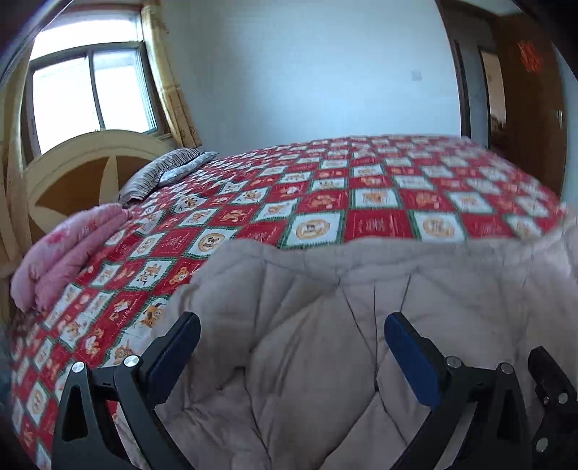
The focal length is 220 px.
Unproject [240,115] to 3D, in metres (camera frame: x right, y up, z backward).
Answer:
(-0.508, 1.324, -1.881)

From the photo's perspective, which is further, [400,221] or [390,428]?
[400,221]

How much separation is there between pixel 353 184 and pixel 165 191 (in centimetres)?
86.9

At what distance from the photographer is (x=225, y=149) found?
2126 millimetres

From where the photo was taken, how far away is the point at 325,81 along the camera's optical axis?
5.062ft

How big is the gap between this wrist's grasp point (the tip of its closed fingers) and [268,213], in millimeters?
324

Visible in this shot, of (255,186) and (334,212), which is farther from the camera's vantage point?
(255,186)

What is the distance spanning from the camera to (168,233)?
44.9 centimetres

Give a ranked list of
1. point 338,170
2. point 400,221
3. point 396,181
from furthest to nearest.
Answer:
point 338,170
point 396,181
point 400,221

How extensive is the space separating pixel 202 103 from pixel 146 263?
7.281 feet

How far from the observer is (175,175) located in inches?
38.78

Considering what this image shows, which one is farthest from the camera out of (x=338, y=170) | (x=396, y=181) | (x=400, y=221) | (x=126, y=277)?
(x=338, y=170)

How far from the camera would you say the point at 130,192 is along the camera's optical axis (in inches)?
34.41

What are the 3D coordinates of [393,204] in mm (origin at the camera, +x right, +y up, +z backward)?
(174, 77, -348)

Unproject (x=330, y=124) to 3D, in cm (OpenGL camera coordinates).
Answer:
(35.6, 113.4, -178.0)

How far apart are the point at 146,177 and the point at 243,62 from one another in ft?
5.093

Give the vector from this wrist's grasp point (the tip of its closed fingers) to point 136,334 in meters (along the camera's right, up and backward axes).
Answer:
(-0.205, -0.078, -0.096)

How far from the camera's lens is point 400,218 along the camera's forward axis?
0.310 meters

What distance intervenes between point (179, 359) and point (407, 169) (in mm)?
607

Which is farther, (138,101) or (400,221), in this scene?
(138,101)

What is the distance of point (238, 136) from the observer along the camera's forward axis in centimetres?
201.8

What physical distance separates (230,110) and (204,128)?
1.093ft

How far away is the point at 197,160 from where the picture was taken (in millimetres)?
1190

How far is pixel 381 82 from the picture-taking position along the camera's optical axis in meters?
1.427

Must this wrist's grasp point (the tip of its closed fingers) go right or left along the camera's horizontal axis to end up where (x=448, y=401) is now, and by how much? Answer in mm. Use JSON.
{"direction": "right", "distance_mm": 47}

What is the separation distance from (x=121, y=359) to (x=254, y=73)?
227.8cm

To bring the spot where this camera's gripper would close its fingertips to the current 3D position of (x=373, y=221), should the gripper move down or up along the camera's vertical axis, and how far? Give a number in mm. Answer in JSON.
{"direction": "up", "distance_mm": 76}
